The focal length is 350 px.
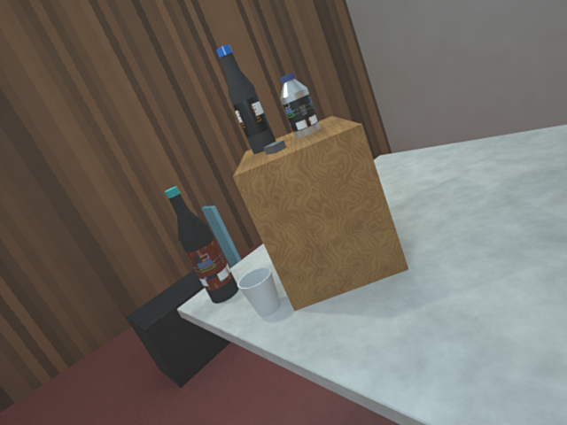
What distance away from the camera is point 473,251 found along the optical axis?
0.663 m

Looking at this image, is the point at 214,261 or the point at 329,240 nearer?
the point at 329,240

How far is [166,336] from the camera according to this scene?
1864 mm

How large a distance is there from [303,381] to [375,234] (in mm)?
1212

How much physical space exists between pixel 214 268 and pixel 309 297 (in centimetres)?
26.1

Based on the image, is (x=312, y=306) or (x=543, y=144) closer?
(x=312, y=306)

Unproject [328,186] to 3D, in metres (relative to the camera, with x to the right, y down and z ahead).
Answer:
(0.081, -0.047, 0.634)

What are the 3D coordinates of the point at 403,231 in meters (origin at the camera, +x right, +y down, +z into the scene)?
(0.288, 0.046, 0.839)

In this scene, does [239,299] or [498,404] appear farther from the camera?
[239,299]

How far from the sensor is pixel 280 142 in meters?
0.690

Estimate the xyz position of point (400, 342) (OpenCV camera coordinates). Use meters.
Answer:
(0.178, 0.197, 0.530)

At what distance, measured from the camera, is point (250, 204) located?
0.640 m

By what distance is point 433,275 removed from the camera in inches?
25.35

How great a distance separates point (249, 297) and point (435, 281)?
0.357m

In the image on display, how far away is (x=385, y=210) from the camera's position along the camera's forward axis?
0.651 m

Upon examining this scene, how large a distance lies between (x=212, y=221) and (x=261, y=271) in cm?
202.3

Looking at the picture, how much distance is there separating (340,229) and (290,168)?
0.497 feet

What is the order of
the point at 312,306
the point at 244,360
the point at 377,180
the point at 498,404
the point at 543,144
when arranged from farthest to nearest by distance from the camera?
the point at 244,360, the point at 543,144, the point at 312,306, the point at 377,180, the point at 498,404

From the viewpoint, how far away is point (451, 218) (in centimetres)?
80.9

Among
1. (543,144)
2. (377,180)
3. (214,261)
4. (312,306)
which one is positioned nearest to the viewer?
(377,180)

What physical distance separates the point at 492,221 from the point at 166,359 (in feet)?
5.662

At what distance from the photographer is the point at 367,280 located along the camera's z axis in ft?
2.282

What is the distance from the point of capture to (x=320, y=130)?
73.4cm
